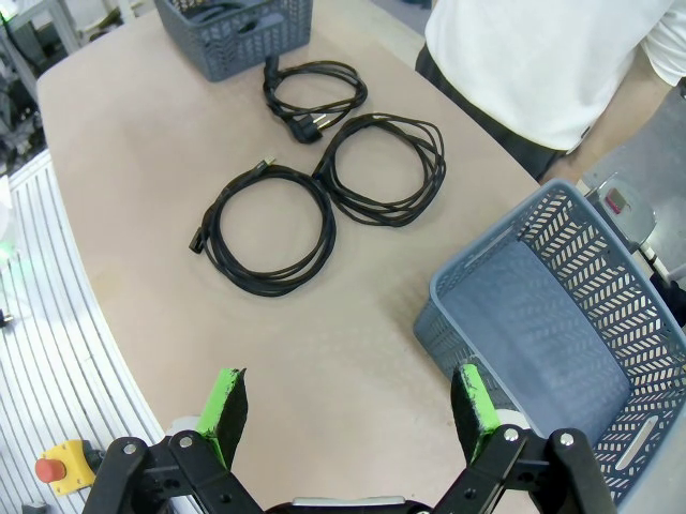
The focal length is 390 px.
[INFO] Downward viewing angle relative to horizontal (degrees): 66
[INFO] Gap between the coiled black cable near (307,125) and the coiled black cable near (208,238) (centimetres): 4.5
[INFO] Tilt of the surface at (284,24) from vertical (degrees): 4
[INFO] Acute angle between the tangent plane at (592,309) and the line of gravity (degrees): 1
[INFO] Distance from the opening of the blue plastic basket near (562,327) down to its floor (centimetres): 12.1
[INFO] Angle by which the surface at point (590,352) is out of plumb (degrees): 89
